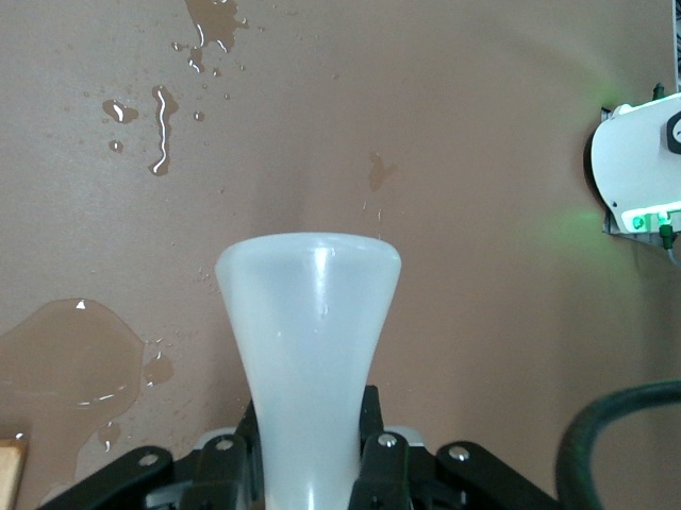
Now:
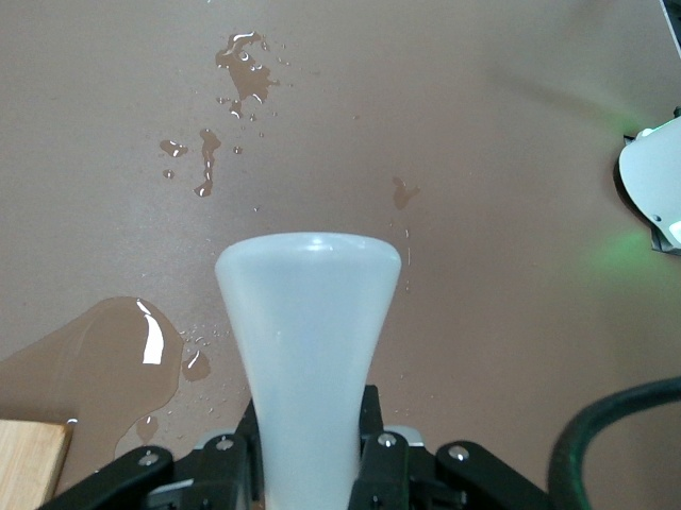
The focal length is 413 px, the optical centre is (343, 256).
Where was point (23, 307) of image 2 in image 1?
out of view
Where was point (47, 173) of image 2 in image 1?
out of view
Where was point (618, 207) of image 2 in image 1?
[582, 189]
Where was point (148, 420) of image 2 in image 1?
[110, 426]
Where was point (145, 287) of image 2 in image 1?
[96, 286]
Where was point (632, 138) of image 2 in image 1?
[609, 112]
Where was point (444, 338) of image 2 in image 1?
[405, 327]
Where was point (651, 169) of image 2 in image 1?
[622, 155]
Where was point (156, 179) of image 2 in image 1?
[101, 152]
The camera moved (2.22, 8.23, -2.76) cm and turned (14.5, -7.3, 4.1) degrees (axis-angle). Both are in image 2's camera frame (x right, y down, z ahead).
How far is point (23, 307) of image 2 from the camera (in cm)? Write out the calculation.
Same point in image 1: out of view, so can't triangulate
Depth ≈ 29.2 cm
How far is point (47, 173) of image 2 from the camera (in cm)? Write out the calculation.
Same point in image 1: out of view, so can't triangulate
Depth ≈ 33.0 cm
